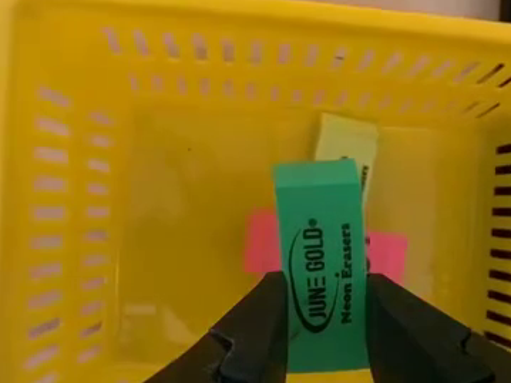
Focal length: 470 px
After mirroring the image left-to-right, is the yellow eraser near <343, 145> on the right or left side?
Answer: left
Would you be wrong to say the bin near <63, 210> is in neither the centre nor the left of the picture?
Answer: yes
